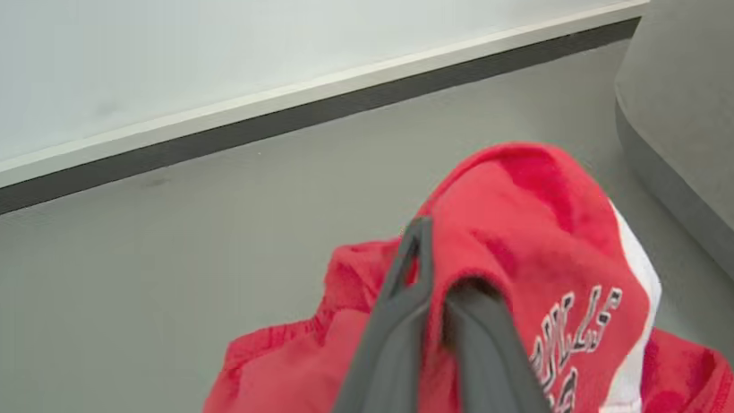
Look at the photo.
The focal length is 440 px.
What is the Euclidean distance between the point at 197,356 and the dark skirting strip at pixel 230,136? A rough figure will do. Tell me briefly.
It's about 28 cm.
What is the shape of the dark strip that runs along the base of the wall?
It is a long, straight, narrow band.
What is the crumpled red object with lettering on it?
A piece of clothing
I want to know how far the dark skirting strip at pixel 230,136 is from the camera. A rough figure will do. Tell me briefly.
61 cm or so.
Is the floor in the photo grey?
Yes, the floor is grey.
